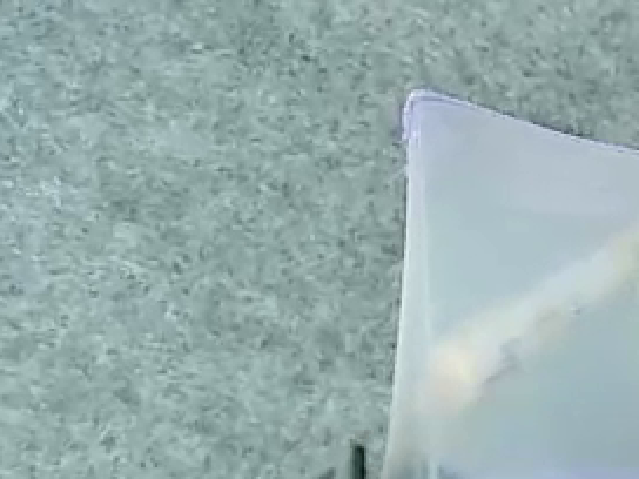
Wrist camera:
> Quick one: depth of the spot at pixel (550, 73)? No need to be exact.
About 30 cm.
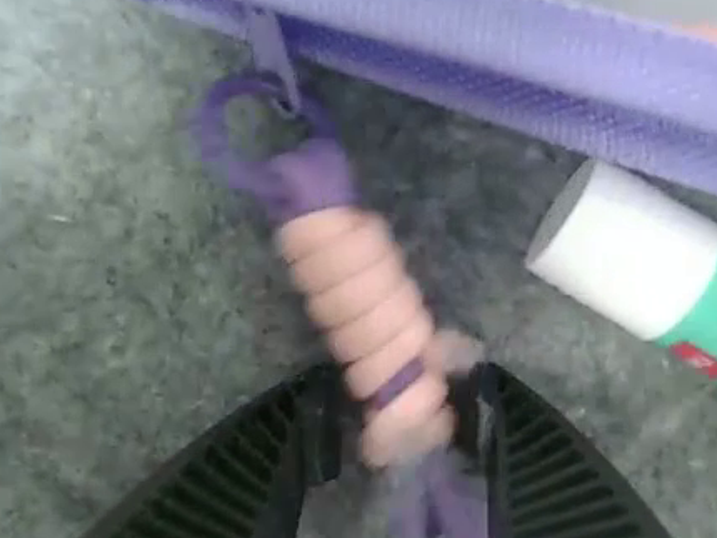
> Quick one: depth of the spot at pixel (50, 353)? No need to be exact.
About 13 cm.
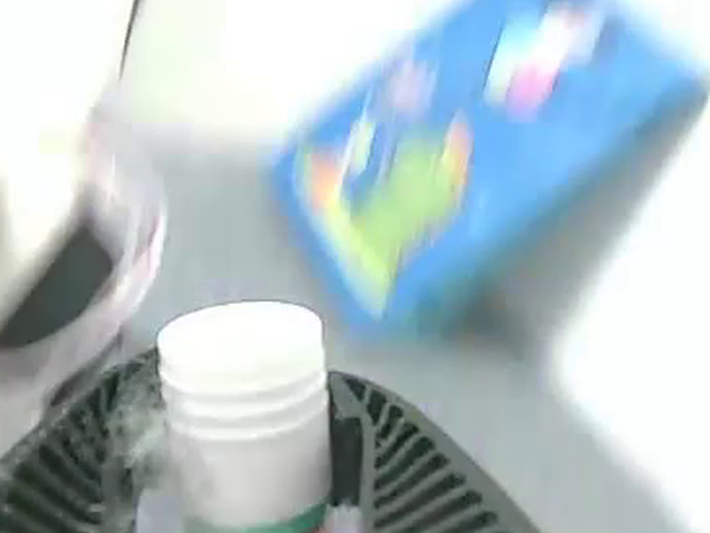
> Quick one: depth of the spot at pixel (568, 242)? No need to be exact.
About 63 cm.
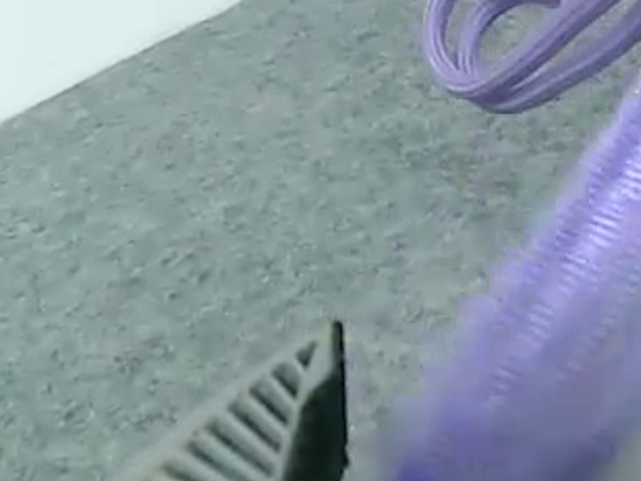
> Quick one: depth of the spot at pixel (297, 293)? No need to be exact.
About 41 cm.
